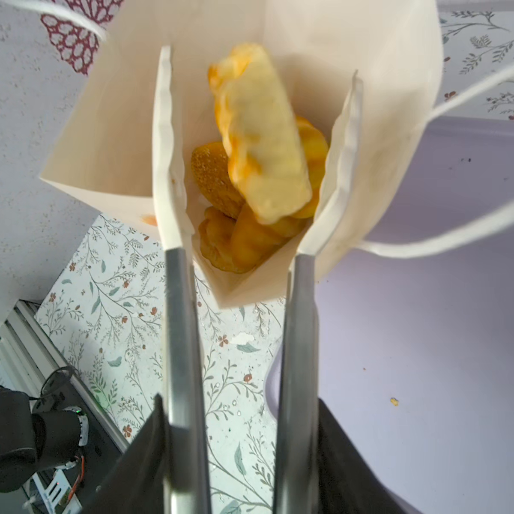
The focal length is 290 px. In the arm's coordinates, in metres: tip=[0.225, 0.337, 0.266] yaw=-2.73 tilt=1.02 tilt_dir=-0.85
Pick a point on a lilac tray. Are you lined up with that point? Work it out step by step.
Lilac tray: at (503, 334)
Where the gripper would land if lowered vertically: (239, 413)
Offset right in the image ~ 0.145 m
Offset up in the image ~ 0.055 m
Image right, in the arm's axes = (cos(yaw), sin(yaw)) = (cos(-2.73), sin(-2.73)) = (-0.916, -0.400)
Image up, in the arm's axes = (-sin(yaw), cos(yaw)) = (0.400, -0.916)
Move = offset right * image right + offset up * image up = 0.145 * (-0.916, -0.400) + 0.055 * (0.400, -0.916) = (-0.111, -0.108) m
New position = tip + move = (0.225, 0.337) + (-0.111, -0.108) = (0.114, 0.229) m
Distance to move = sqrt((-0.111)**2 + (-0.108)**2) = 0.155 m
Lined up (within 0.02 m)? 0.155 >= 0.02, so no
